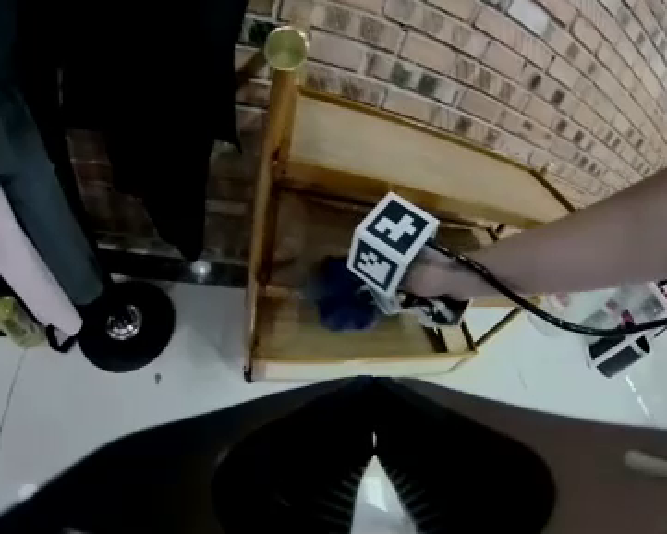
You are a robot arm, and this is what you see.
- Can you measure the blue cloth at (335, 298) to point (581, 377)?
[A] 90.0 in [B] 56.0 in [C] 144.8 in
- [B]
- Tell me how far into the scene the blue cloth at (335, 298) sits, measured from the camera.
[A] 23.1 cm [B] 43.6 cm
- [B]
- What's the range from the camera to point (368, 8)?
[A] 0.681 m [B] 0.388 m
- [B]
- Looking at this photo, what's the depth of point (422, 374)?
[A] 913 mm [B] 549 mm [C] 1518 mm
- [A]
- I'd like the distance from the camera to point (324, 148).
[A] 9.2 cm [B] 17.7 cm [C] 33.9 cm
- [C]
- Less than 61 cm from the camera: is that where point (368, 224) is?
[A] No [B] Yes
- [B]
